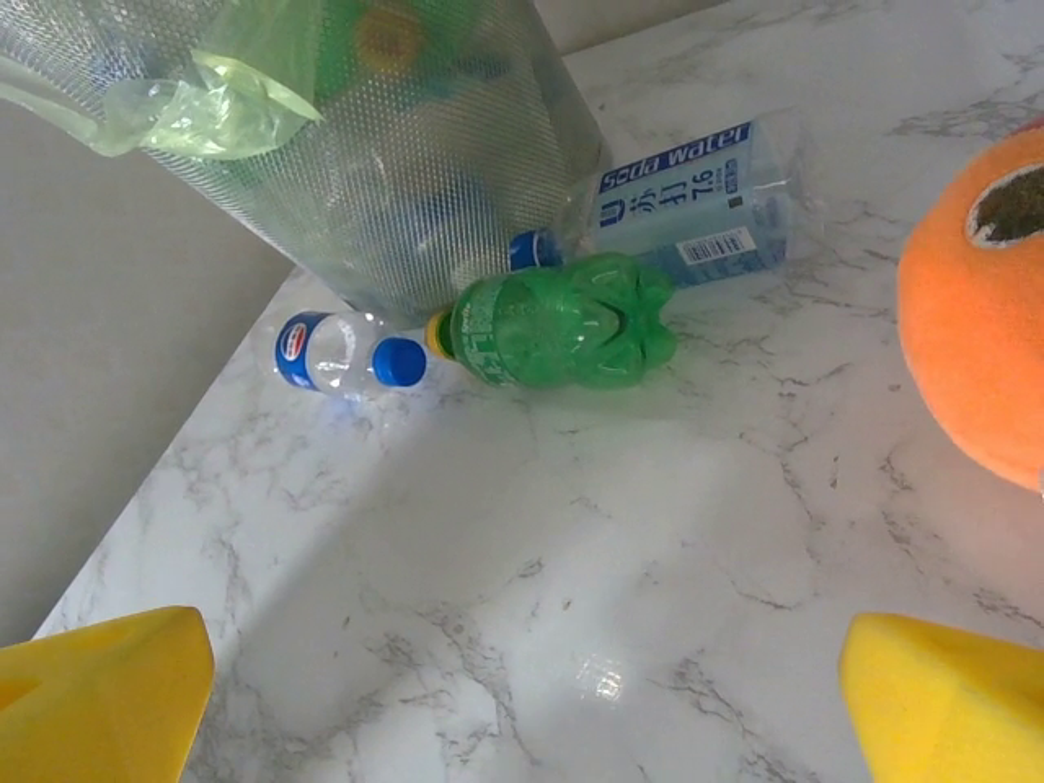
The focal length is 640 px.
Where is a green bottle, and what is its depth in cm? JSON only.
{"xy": [563, 327], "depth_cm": 28.3}
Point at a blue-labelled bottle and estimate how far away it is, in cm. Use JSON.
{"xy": [694, 204], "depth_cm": 27.9}
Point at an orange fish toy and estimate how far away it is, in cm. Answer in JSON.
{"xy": [979, 310], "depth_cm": 15.3}
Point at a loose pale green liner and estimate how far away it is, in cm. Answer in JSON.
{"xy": [212, 90], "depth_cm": 26.7}
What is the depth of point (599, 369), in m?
0.28
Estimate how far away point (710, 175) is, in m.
0.28
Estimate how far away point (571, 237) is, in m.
0.32
